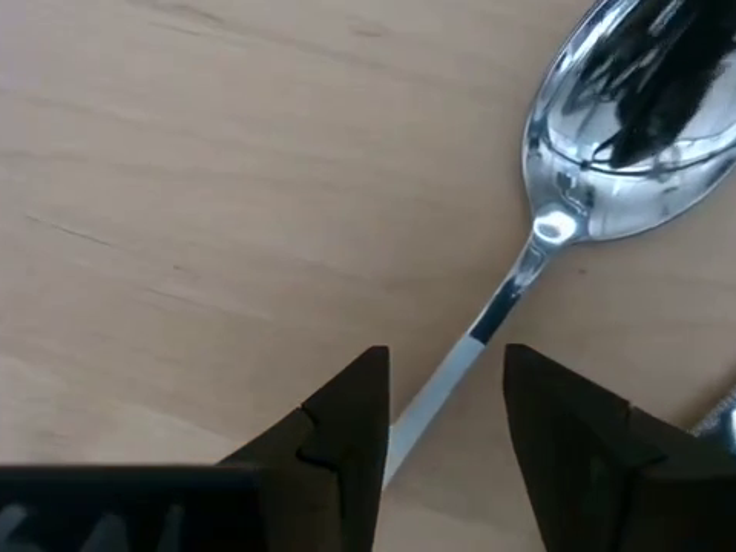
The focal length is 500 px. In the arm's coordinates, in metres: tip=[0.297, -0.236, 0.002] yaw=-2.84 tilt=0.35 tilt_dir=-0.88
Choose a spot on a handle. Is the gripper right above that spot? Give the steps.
Handle: pixel (416, 419)
Where the gripper would land: (445, 355)
Offset right in the picture ≈ -0.007 m
Offset up in the picture ≈ -0.016 m
Picture right, in the arm's axes = (cos(yaw), sin(yaw)) = (cos(-2.84), sin(-2.84)) = (-0.955, -0.297)
Picture up, in the arm's axes = (-sin(yaw), cos(yaw)) = (0.297, -0.955)
Move = offset right · picture right + offset up · picture up = -0.007 · (-0.955, -0.297) + (-0.016) · (0.297, -0.955) = (0.002, 0.017) m
Goal = tip + move = (0.297, -0.236) + (0.002, 0.017) = (0.299, -0.219) m
Distance to move = √(0.002² + 0.017²) = 0.017 m
Lined up (within 0.02 m)? 0.017 < 0.02, so yes
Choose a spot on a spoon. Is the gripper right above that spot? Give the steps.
Spoon: pixel (678, 74)
Where the gripper would land: (445, 355)
Offset right in the picture ≈ 0.044 m
Offset up in the picture ≈ 0.058 m
Picture right, in the arm's axes = (cos(yaw), sin(yaw)) = (cos(-2.84), sin(-2.84)) = (-0.955, -0.297)
Picture up, in the arm's axes = (-sin(yaw), cos(yaw)) = (0.297, -0.955)
Move = offset right · picture right + offset up · picture up = 0.044 · (-0.955, -0.297) + 0.058 · (0.297, -0.955) = (-0.025, -0.068) m
Goal = tip + move = (0.297, -0.236) + (-0.025, -0.068) = (0.272, -0.304) m
Distance to move = √((-0.025)² + (-0.068)²) = 0.072 m
Lined up (within 0.02 m)? 0.072 ≥ 0.02, so no
